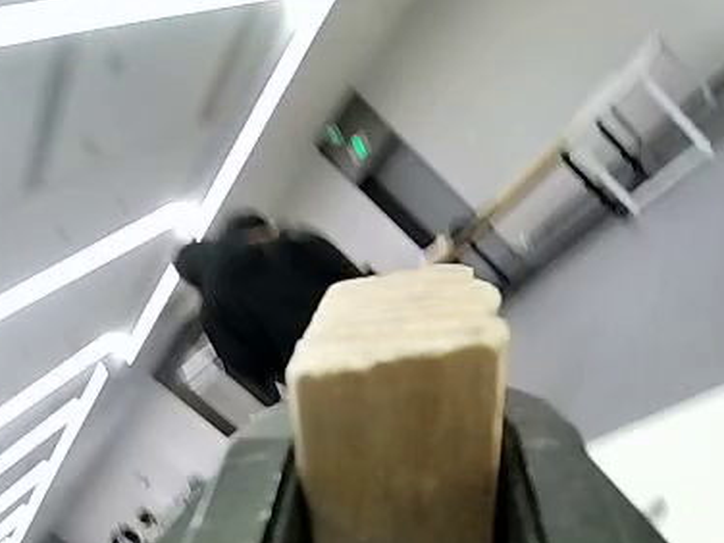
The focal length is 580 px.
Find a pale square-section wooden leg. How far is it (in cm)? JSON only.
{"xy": [397, 372], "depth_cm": 6.6}
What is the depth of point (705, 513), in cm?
46.0
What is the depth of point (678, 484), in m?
0.508
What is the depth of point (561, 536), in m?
0.061
